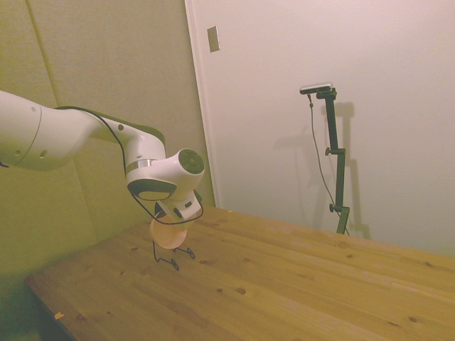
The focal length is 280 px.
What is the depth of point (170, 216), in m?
0.805
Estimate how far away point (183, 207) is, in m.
0.737
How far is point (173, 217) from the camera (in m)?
0.798
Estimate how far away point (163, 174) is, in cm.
62.2
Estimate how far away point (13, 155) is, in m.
0.422
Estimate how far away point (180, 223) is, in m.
0.787
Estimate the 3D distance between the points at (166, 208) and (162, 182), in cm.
20.0
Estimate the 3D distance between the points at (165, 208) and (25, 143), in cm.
43.5
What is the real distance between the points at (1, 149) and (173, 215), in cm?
45.3
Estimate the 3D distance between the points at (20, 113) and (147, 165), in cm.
25.5
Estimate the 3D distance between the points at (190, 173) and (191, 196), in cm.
14.6
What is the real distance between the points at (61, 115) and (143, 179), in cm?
20.2
